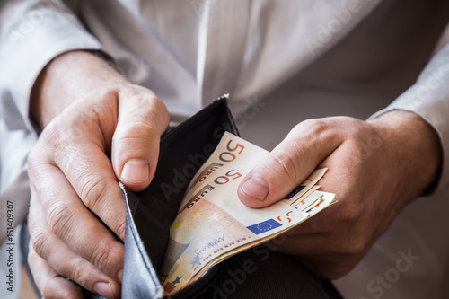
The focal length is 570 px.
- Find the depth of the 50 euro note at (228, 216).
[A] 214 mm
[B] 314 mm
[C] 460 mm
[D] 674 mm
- B
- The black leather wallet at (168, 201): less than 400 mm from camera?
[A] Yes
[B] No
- A
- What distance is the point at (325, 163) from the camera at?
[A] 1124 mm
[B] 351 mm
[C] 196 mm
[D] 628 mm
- B
